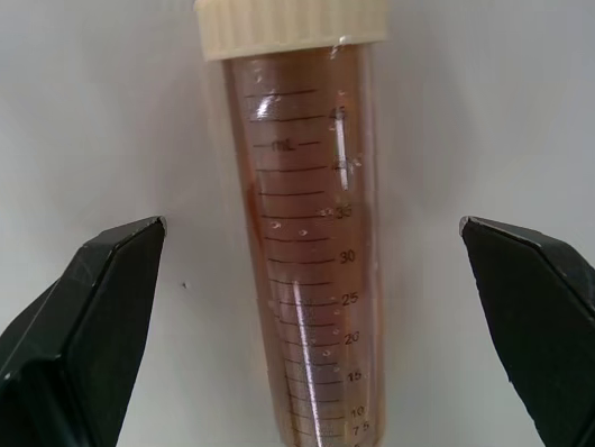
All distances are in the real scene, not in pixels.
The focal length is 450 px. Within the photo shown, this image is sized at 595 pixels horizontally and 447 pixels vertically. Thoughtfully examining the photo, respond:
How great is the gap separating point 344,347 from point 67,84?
84mm

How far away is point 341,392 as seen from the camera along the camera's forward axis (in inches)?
4.12

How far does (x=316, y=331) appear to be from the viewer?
9.8 centimetres

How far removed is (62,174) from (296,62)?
61mm

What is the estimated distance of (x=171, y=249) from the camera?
0.107 meters

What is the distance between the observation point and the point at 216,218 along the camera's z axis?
106 millimetres

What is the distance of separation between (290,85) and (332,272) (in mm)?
38

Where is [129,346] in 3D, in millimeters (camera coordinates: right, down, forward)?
(-30, 22, 78)

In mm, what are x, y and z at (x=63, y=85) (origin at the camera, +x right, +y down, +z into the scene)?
(-51, -30, 93)

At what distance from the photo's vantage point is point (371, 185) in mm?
92

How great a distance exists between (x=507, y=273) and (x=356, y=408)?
0.159 ft

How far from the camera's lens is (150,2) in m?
0.090

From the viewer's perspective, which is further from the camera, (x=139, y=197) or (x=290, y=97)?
(x=139, y=197)

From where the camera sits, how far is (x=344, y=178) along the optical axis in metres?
0.084

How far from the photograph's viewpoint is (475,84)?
10.8 cm

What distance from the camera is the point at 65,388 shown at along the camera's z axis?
5.9 centimetres

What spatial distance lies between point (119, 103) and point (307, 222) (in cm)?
5.0

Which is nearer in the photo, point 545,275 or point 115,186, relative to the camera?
point 545,275

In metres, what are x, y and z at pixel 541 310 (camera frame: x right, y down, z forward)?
(0.041, 0.015, 0.076)

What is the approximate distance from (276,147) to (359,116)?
1.7cm
